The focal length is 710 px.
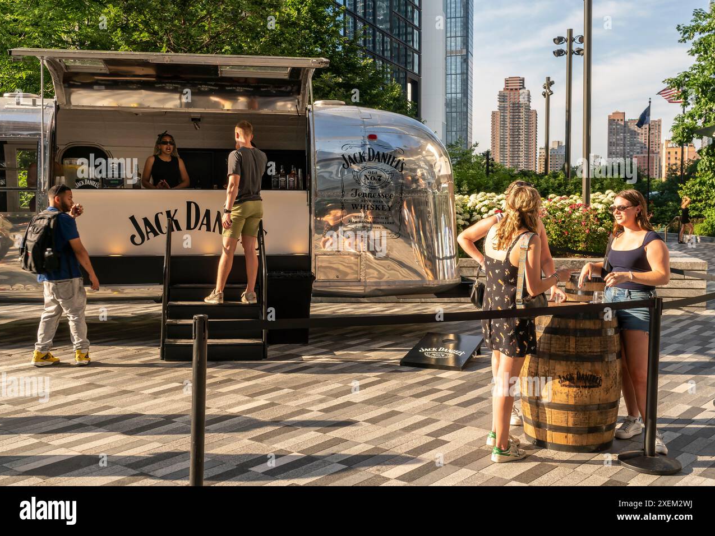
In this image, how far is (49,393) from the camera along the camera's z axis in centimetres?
688

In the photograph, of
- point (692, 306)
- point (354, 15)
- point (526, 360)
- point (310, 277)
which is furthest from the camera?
point (354, 15)

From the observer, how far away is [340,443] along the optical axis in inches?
216

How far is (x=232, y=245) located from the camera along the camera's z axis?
28.0 feet

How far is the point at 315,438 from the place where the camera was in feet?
18.4

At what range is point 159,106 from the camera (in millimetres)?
9987

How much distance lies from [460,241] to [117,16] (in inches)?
594

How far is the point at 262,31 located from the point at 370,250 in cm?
1135

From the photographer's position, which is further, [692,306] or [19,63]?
[19,63]

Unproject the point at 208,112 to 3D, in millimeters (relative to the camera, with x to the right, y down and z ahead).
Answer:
(-2275, -2366, 10800)

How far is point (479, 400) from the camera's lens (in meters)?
6.75

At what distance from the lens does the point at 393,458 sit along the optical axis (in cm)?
517

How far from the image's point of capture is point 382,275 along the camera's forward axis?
9454 mm

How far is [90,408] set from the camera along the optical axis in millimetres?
6413

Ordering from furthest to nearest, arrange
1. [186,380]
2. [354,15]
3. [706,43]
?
[354,15] → [706,43] → [186,380]

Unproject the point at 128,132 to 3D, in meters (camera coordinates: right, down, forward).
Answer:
(-3.68, -2.18, 11.38)

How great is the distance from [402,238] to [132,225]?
3598mm

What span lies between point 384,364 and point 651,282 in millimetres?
3739

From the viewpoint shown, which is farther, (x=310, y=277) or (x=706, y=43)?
(x=706, y=43)

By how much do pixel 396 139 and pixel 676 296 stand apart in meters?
6.56

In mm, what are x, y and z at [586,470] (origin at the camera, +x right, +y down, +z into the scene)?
(1591, 1406, 4929)

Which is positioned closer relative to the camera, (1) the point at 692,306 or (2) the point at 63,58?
(2) the point at 63,58

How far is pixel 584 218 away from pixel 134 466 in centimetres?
1116
